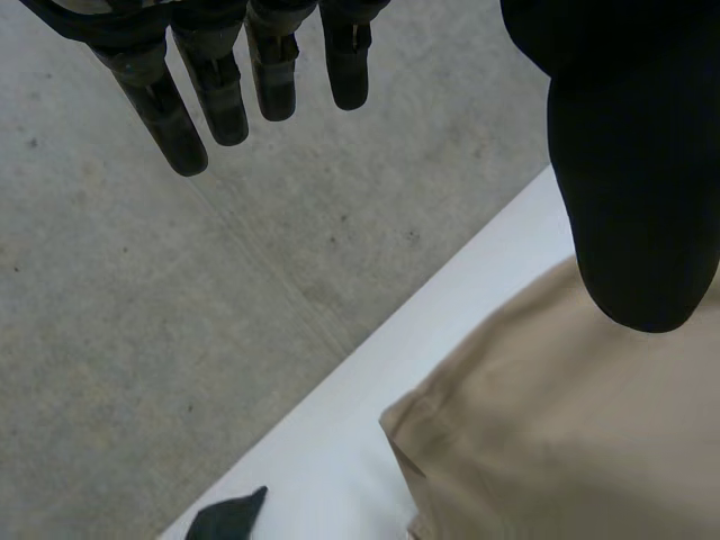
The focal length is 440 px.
<question>Give me the depth of the point at 361,146.
A) 712mm B) 1047mm</question>
<answer>A</answer>
<question>Answer this for the image: the point at 210,352 closer to the camera than the point at 403,63?
A) No B) Yes</question>
<answer>B</answer>
<question>At what distance from the camera does the point at 25,206 appear?
A) 352mm B) 549mm C) 226mm</question>
<answer>B</answer>
<question>Where along the depth axis is the point at 336,345, counting from the camera?
A) 676mm B) 1175mm</question>
<answer>A</answer>
